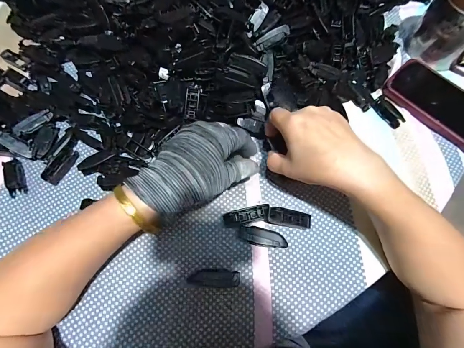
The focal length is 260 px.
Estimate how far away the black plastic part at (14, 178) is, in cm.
32.0
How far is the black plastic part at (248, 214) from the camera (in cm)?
30.7
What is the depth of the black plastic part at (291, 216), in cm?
31.1
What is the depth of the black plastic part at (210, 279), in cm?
28.8
